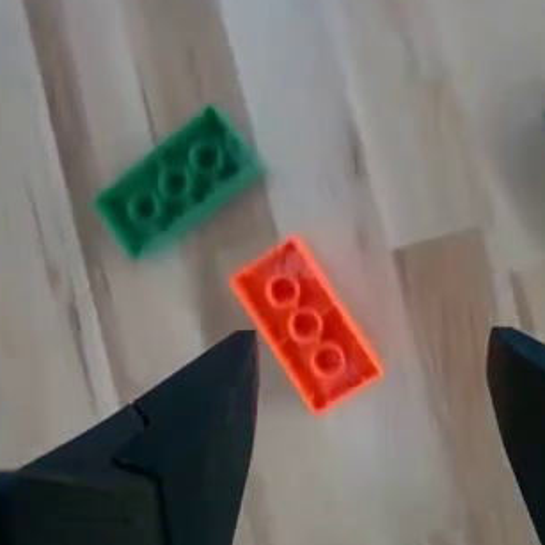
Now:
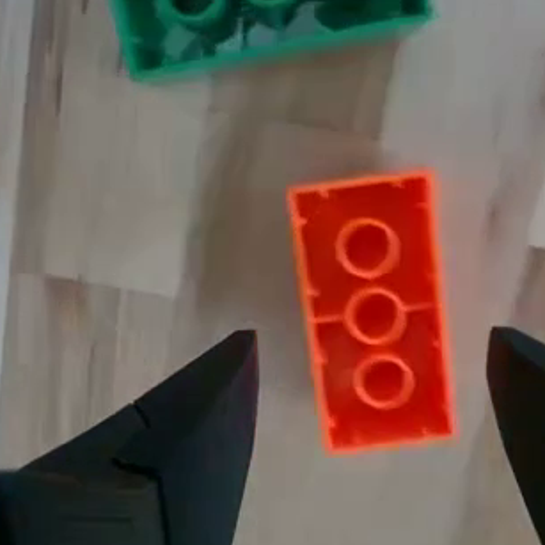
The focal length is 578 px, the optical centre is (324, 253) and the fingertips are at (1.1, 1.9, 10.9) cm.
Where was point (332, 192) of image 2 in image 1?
[252, 270]
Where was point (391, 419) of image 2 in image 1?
[341, 380]
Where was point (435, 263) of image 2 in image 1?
[320, 281]
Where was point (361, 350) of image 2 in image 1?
[308, 349]
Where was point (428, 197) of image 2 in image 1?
[300, 250]
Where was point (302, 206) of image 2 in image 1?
[241, 284]
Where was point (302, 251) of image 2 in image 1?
[252, 307]
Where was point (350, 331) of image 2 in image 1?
[295, 340]
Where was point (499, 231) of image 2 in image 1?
[369, 247]
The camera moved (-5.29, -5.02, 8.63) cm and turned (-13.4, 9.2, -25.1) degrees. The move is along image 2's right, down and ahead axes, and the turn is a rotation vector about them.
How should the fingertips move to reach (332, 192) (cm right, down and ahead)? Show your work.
In image 1: (252, 270)
Lens distortion: small
Corrected for the turn = (252, 270) rotated by (13.4, -9.2, 25.1) degrees = (184, 80)
Shift in x = 184 − 332 = -148 px
Pixels from centre = 184 − 324 = -140 px
Depth = (focal length × move right − pixels from centre × move ahead) / shift = (578 × (-5.29) − (-140) × 8.63) / (-148) = (-3057.62 − (-1208.2)) / (-148) = -1849.42 / (-148) = 12.5 cm
Right of the camera = (x − centre x) × depth / focal length = (332 − 324) × 12.5 / 578 = 0.2 cm
Down from the camera = (y − centre y) × depth / focal length = (192 − 253) × 12.5 / 578 = -1.3 cm
Offset = (right, down, depth) − fingertips = (0.2, -1.3, 12.5) − (1.1, 1.9, 10.9) = (-0.9, -3.2, 1.6) cm
Between the fingers? no
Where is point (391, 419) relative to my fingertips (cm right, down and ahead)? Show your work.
In image 1: (341, 380)
Lens distortion: small
Corrected for the turn = (341, 380) rotated by (13.4, -9.2, 25.1) degrees = (225, 223)
Shift in y = 223 − 419 = -196 px
Pixels from centre = 223 − 253 = -30 px
Depth = (focal length × move down − pixels from centre × move ahead) / shift = (578 × (-5.02) − (-30) × 8.63) / (-196) = (-2901.56 − (-258.9)) / (-196) = -2642.66 / (-196) = 13.5 cm
Right of the camera = (x − centre x) × depth / focal length = (391 − 324) × 13.5 / 578 = 1.6 cm
Down from the camera = (y − centre y) × depth / focal length = (419 − 253) × 13.5 / 578 = 3.9 cm
Offset = (right, down, depth) − fingertips = (1.6, 3.9, 13.5) − (1.1, 1.9, 10.9) = (0.5, 2.0, 2.6) cm
Between the fingers? no
